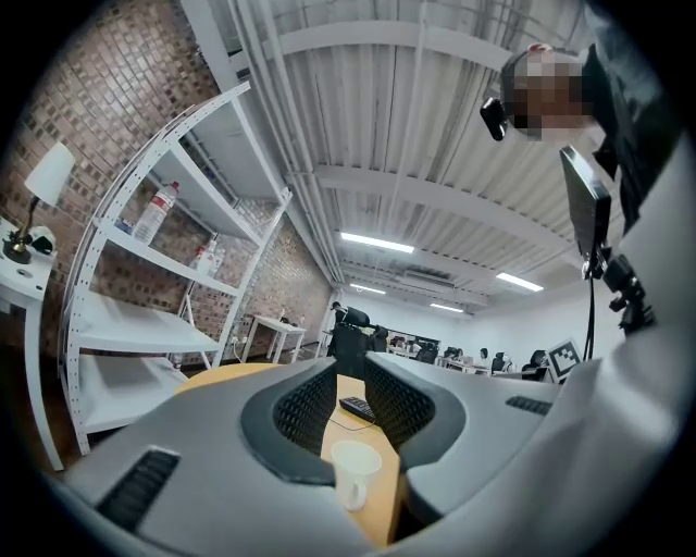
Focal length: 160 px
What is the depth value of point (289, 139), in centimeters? 133.9 centimeters
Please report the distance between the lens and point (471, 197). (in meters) 1.623 meters
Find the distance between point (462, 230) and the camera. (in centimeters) 230.3 centimeters
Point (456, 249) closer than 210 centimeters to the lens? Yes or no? No
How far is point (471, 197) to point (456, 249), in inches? 54.7 inches
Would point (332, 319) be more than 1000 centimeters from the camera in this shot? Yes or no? No
